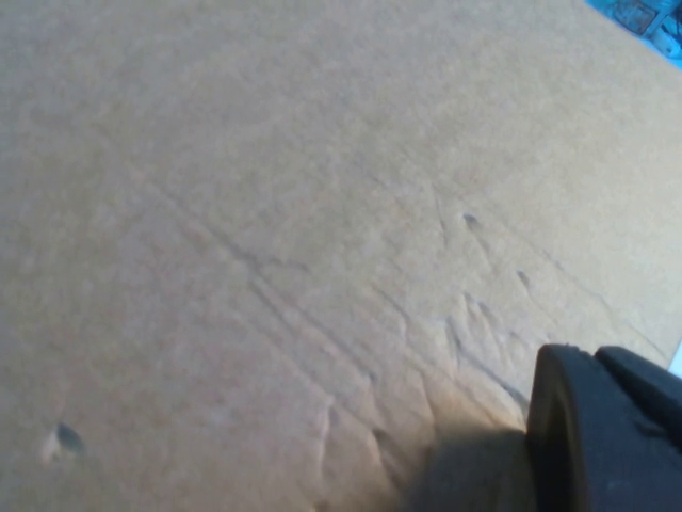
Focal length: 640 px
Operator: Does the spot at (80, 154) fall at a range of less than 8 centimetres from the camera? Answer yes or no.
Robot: no
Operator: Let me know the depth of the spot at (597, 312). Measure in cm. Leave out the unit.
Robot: 15.7
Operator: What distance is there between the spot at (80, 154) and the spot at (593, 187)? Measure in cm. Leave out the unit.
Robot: 13.9
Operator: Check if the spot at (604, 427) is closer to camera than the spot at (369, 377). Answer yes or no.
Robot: yes
